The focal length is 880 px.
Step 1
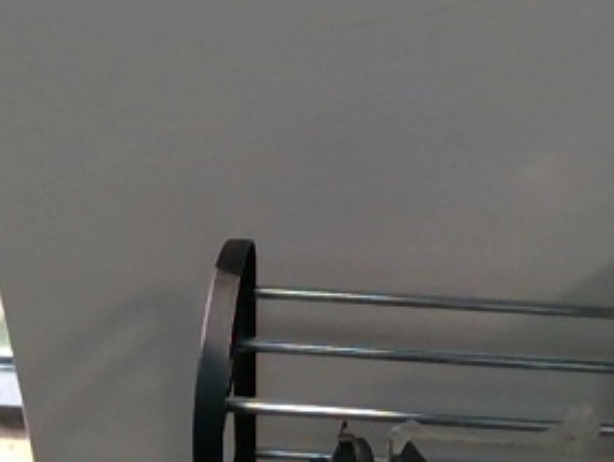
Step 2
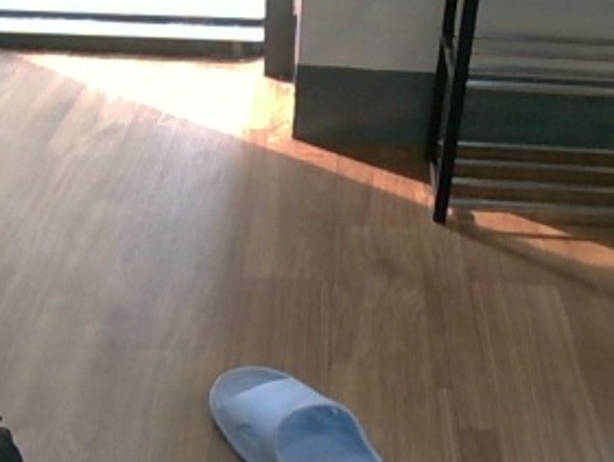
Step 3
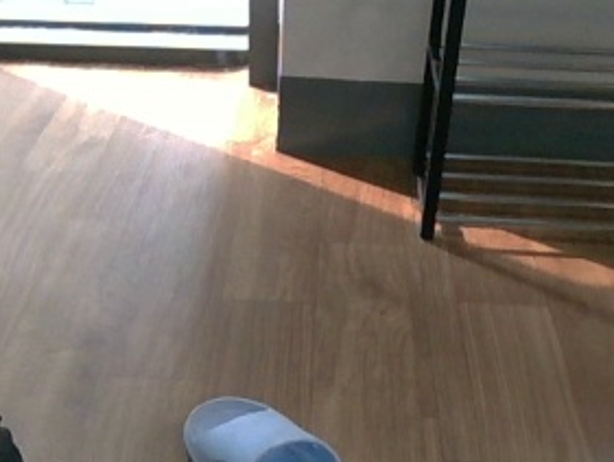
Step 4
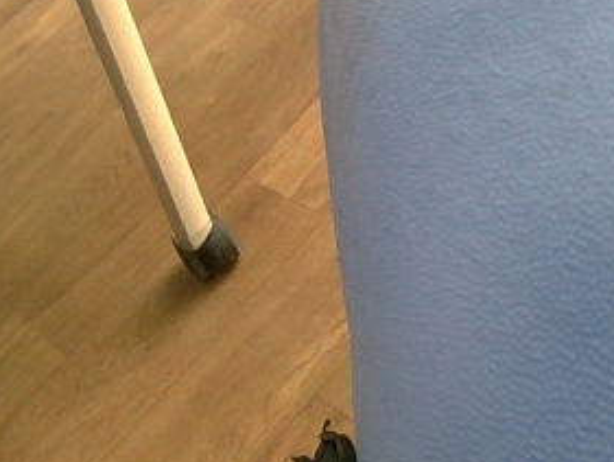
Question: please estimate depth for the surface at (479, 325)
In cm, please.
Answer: 6.7 cm.

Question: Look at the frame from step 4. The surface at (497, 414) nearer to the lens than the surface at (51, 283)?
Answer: Yes.

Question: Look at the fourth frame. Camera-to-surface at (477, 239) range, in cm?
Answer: 6.7 cm.

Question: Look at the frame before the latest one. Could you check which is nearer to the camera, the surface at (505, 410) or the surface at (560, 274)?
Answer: The surface at (505, 410).

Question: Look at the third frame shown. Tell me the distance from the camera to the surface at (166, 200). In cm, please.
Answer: 118.9 cm.

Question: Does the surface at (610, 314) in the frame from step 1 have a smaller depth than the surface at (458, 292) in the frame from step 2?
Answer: Yes.

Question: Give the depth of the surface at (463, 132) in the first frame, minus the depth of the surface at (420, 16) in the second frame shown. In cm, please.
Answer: -70.7 cm.

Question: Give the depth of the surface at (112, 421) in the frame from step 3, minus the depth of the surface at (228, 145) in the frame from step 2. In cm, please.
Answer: -55.3 cm.

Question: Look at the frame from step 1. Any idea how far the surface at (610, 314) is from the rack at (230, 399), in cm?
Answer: 27.3 cm.

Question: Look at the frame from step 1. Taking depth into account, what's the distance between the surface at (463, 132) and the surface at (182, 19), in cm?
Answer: 18.3 cm.

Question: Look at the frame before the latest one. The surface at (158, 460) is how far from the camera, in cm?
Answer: 76.0 cm.

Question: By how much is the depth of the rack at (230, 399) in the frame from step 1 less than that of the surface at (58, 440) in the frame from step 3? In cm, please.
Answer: 30.9 cm.

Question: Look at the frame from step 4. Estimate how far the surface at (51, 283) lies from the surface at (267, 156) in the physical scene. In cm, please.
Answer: 24.2 cm.

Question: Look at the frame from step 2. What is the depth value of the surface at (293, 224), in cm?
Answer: 114.0 cm.

